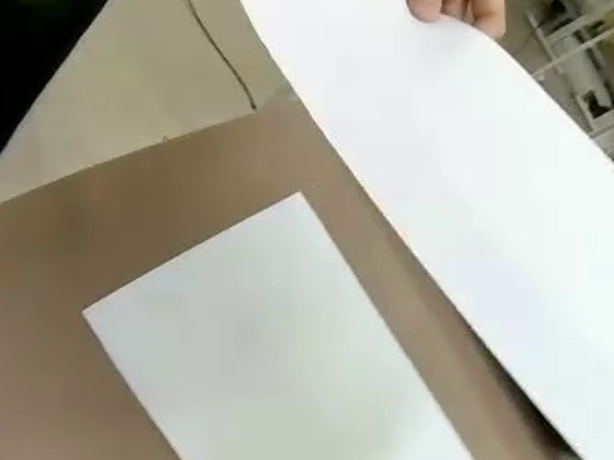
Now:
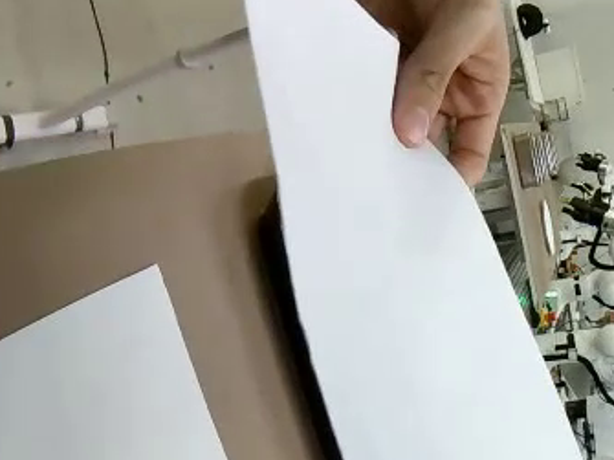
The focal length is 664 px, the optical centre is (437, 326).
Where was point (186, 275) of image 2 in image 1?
[328, 200]
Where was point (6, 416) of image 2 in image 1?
[195, 309]
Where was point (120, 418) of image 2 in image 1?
[290, 307]
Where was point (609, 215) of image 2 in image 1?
out of view
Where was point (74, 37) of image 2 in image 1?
[213, 80]
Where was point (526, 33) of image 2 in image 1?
out of view
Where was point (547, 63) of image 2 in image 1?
out of view
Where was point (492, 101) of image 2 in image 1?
out of view
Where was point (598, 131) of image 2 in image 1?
out of view
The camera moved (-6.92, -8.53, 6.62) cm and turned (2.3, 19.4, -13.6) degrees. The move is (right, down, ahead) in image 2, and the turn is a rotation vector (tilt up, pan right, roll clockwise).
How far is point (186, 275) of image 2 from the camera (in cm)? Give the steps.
Match in image 1: (328, 200)
Lens distortion: too large to triangulate
Estimated depth: about 39.7 cm
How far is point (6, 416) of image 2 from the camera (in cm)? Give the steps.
Match in image 1: (195, 309)
Lens distortion: too large to triangulate
Estimated depth: about 25.0 cm
